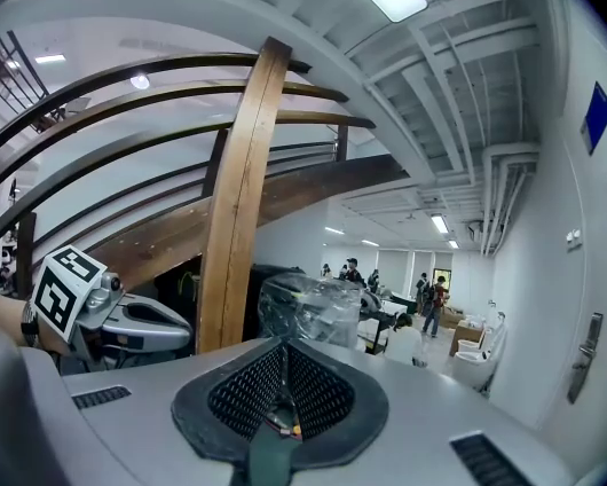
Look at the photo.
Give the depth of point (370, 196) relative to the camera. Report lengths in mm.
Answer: roughly 2848 mm
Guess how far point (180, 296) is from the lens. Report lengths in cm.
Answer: roughly 83.3 cm
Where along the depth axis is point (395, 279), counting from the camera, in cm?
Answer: roughly 499.5 cm
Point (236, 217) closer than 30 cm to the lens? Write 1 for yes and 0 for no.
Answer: 0
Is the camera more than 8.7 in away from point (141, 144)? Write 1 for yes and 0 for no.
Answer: 1
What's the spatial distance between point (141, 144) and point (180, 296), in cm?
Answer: roughly 80.7 cm
